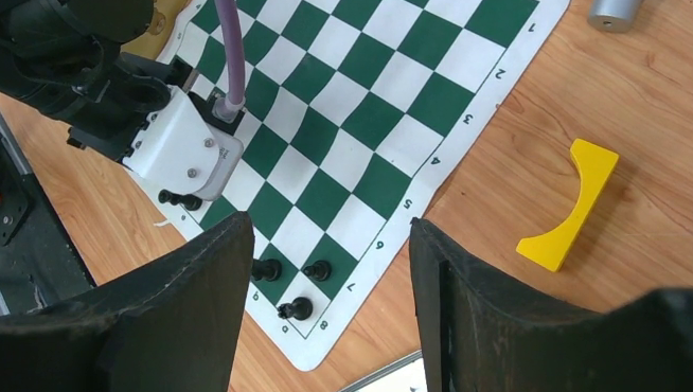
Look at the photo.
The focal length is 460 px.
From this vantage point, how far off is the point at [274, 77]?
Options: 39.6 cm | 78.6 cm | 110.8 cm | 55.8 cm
39.6 cm
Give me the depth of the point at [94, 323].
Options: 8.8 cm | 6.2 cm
6.2 cm
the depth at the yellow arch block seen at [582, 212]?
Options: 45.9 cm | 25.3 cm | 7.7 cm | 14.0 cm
25.3 cm
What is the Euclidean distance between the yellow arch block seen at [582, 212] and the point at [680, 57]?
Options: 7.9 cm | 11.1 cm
11.1 cm
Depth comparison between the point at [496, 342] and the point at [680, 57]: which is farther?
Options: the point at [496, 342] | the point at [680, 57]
the point at [680, 57]
